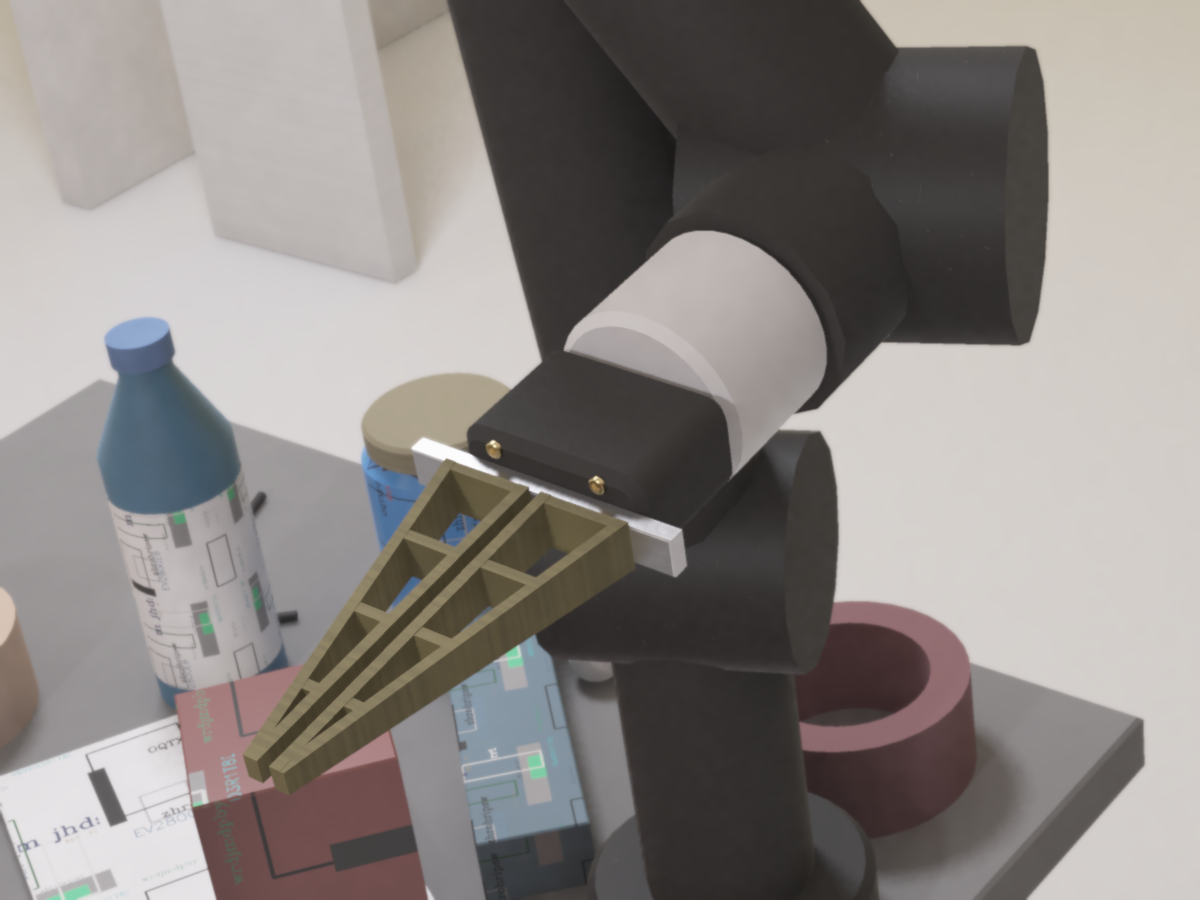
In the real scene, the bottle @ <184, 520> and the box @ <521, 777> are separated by 8.1 inches, point to point.
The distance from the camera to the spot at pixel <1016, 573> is 93.7 inches.
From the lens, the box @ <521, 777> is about 43.7 inches away.
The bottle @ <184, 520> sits 46.5 inches from the camera.
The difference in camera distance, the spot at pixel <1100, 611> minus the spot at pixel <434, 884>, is 47.4 inches.
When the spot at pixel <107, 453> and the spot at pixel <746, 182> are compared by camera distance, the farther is the spot at pixel <107, 453>.
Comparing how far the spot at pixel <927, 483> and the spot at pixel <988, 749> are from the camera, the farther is the spot at pixel <927, 483>.
